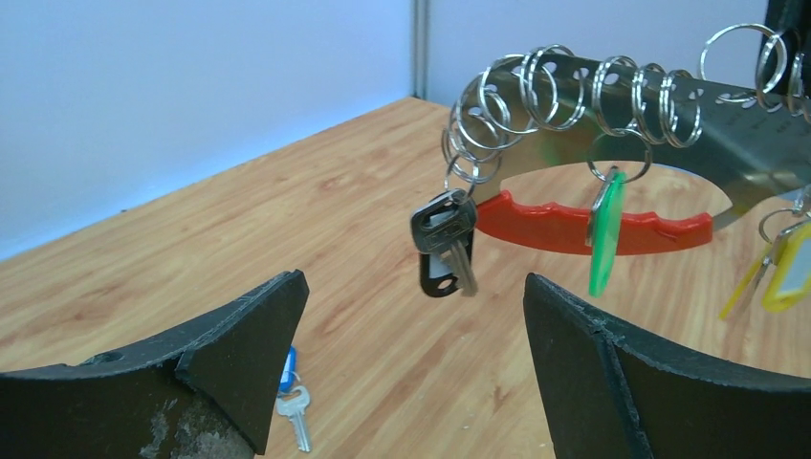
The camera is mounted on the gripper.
If you walked around to the far side and faced the camera, would the yellow-tagged key at [789, 286] be on your left or right relative to the green-tagged key at [606, 209]? left
Should the gripper head left in the camera's view if it wants to get sideways closer to the green-tagged key at [606, 209]? no
